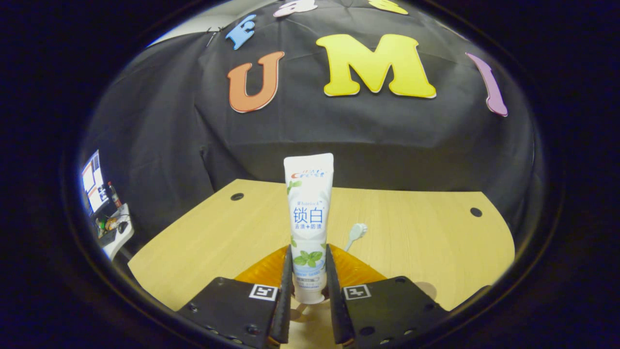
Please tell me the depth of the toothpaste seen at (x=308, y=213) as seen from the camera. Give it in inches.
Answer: Estimated at 4.4 in.
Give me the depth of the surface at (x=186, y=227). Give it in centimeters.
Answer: Depth: 39.7 cm.
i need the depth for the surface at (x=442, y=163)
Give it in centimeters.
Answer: Estimated at 38.0 cm.
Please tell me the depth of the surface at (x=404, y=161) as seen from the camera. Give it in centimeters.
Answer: Close to 44.1 cm.
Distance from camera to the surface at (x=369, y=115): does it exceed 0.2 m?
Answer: yes
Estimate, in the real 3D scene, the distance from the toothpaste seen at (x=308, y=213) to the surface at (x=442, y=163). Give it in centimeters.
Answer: They're about 52.2 cm apart.
